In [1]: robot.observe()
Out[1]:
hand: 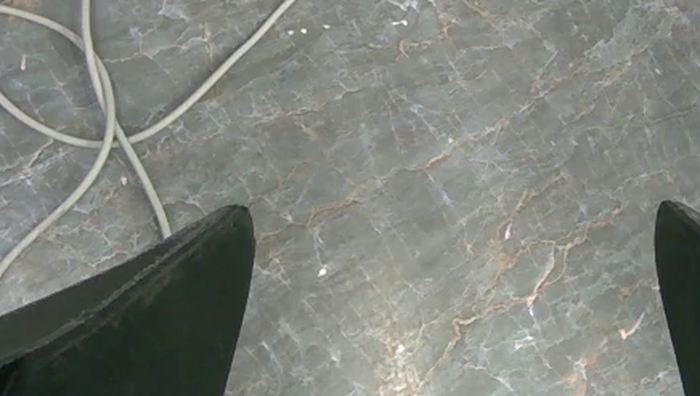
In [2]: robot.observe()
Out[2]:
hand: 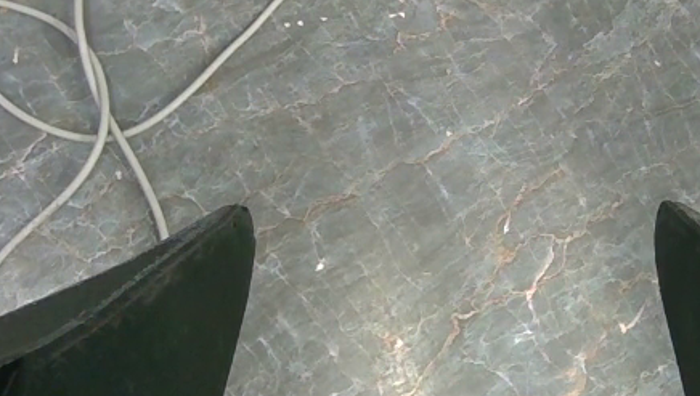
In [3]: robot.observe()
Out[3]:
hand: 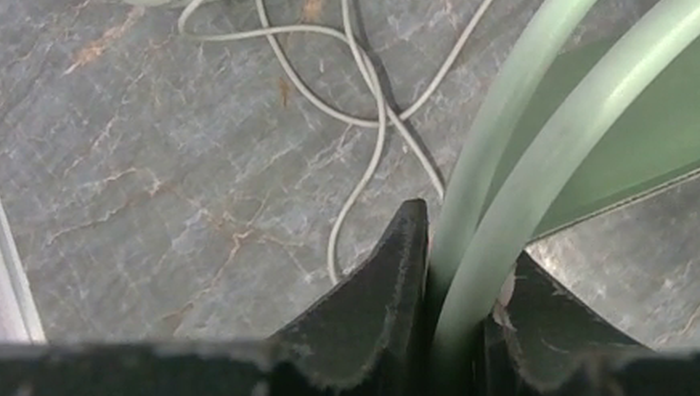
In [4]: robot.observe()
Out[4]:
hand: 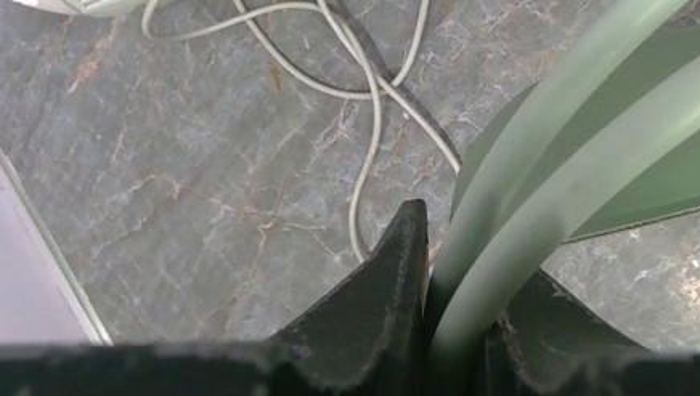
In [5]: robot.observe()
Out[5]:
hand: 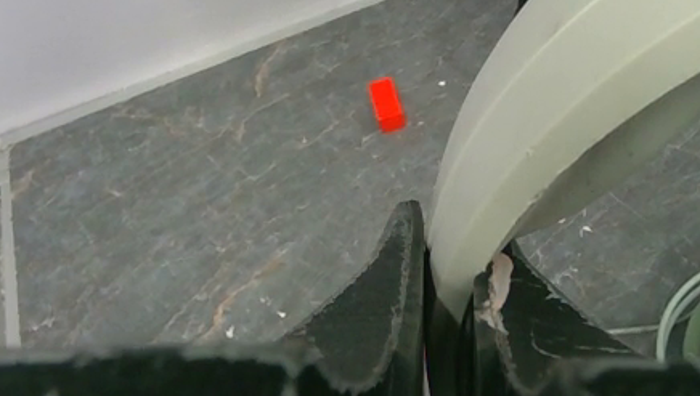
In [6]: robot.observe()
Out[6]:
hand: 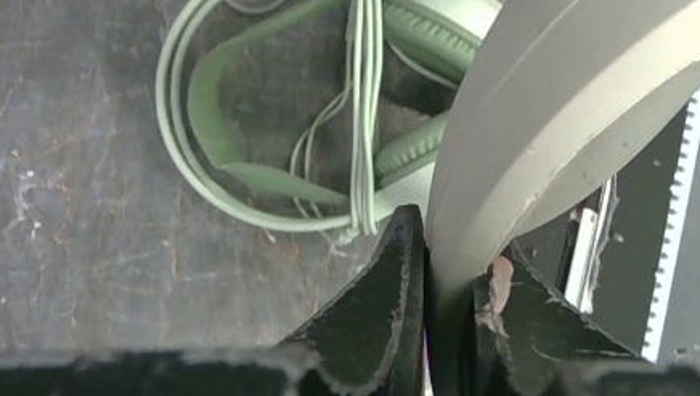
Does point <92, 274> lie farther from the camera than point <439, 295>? yes
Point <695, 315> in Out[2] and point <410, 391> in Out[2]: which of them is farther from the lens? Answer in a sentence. Checking point <695, 315> in Out[2] against point <410, 391> in Out[2], the farther from the camera turns out to be point <410, 391> in Out[2].
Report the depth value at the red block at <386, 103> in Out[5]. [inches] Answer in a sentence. The distance from the camera to the red block at <386, 103> in Out[5] comes out to 27.8 in.
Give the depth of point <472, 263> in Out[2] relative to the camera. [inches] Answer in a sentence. Point <472, 263> in Out[2] has a depth from the camera of 15.4 in.
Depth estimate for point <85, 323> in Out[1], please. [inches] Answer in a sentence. Relative to the camera, point <85, 323> in Out[1] sits at a depth of 3.7 in.
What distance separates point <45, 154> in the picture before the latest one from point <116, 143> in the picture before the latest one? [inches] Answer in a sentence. The straight-line distance between point <45, 154> in the picture before the latest one and point <116, 143> in the picture before the latest one is 3.1 in.
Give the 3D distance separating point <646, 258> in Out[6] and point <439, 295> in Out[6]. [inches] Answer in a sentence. In the real scene, point <646, 258> in Out[6] and point <439, 295> in Out[6] are separated by 17.3 in, point to point.
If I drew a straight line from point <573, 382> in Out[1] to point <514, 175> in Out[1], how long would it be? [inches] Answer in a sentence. From point <573, 382> in Out[1] to point <514, 175> in Out[1] it is 5.0 in.
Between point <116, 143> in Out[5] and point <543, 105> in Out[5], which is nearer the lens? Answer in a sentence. For point <543, 105> in Out[5] versus point <116, 143> in Out[5], closer to the camera is point <543, 105> in Out[5].
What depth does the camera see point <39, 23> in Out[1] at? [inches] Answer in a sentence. From where the picture was taken, point <39, 23> in Out[1] is about 13.9 in away.
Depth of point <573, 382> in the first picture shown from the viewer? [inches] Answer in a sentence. Judging by eye, point <573, 382> in the first picture shown is 15.8 in from the camera.
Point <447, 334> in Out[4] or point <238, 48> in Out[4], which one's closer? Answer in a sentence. Of point <238, 48> in Out[4] and point <447, 334> in Out[4], the lower depth value goes to point <447, 334> in Out[4].
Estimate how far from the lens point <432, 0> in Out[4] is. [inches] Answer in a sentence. The range from the camera to point <432, 0> in Out[4] is 14.0 in.
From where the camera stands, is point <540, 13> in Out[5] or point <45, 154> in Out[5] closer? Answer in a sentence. Measured from the camera, the closer of point <540, 13> in Out[5] and point <45, 154> in Out[5] is point <540, 13> in Out[5].
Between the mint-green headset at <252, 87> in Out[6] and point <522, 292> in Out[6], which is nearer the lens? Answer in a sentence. In the comparison between point <522, 292> in Out[6] and the mint-green headset at <252, 87> in Out[6], the closer to the camera is point <522, 292> in Out[6].
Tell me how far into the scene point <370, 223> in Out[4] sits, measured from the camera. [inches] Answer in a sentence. The depth of point <370, 223> in Out[4] is 16.1 in.
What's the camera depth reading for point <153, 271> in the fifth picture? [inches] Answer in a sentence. The distance from the camera to point <153, 271> in the fifth picture comes out to 27.7 in.
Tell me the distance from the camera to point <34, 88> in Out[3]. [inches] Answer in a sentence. Looking through the camera, point <34, 88> in Out[3] is about 19.9 in away.
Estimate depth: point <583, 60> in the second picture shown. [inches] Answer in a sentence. The distance between the lens and point <583, 60> in the second picture shown is 17.0 in.
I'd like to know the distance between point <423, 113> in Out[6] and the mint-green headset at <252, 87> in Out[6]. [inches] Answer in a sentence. The distance from point <423, 113> in Out[6] to the mint-green headset at <252, 87> in Out[6] is 4.5 in.
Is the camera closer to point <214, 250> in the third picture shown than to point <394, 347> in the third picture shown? no
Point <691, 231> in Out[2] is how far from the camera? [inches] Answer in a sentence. Measured from the camera, point <691, 231> in Out[2] is 4.7 in away.
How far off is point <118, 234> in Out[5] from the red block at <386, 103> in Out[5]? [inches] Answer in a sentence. As the crow flies, the red block at <386, 103> in Out[5] to point <118, 234> in Out[5] is 11.6 in.
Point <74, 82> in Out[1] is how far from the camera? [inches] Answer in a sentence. Relative to the camera, point <74, 82> in Out[1] sits at a depth of 14.0 in.
